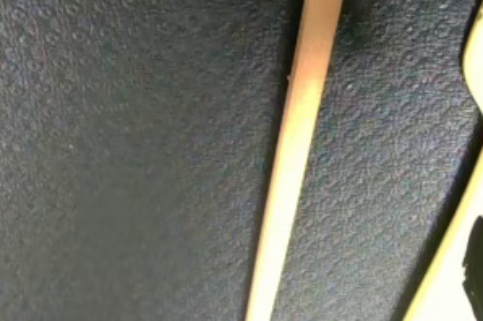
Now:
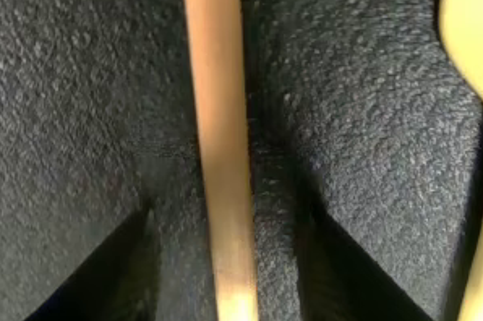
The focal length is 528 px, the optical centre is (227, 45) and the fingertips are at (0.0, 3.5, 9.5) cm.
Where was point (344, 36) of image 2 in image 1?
[399, 52]
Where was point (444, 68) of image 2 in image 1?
[460, 86]
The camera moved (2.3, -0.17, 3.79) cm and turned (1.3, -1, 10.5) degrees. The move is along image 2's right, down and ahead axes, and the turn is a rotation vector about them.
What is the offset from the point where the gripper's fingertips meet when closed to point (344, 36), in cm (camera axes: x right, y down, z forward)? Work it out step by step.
Match in image 1: (399, 52)
Lens distortion: small
Without the rotation = (399, 52) rotated by (-1.3, 1, -10.5) degrees = (409, 31)
Disparity in x = 409 - 344 = 65 px
Pixels from centre = 409 - 227 = 182 px
Depth = (focal length * move right - pixels from centre * move ahead) / disparity = (528 * 2.3 - 182 * 3.79) / 65 = (1214.4 - 689.78) / 65 = 524.62 / 65 = 8.1 cm
Right of the camera = (x - centre x) * depth / focal length = (344 - 227) * 8.1 / 528 = 1.8 cm
Down from the camera = (y - centre y) * depth / focal length = (36 - 45) * 8.1 / 528 = -0.1 cm
Offset = (right, down, depth) - fingertips = (1.8, -0.1, 8.1) - (0.0, 3.5, 9.5) = (1.8, -3.6, -1.4) cm
Between the fingers? no
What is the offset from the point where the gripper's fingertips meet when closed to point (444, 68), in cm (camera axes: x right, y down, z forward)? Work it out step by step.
Match in image 1: (460, 86)
Lens distortion: small
Without the rotation = (460, 86) rotated by (-1.3, 1, -10.5) degrees = (476, 54)
Disparity in x = 476 - 444 = 32 px
Pixels from centre = 476 - 227 = 249 px
Depth = (focal length * move right - pixels from centre * move ahead) / disparity = (528 * 2.3 - 249 * 3.79) / 32 = (1214.4 - 943.71) / 32 = 270.69 / 32 = 8.5 cm
Right of the camera = (x - centre x) * depth / focal length = (444 - 227) * 8.5 / 528 = 3.5 cm
Down from the camera = (y - centre y) * depth / focal length = (68 - 45) * 8.5 / 528 = 0.4 cm
Offset = (right, down, depth) - fingertips = (3.5, 0.4, 8.5) - (0.0, 3.5, 9.5) = (3.5, -3.1, -1.0) cm
Between the fingers? no
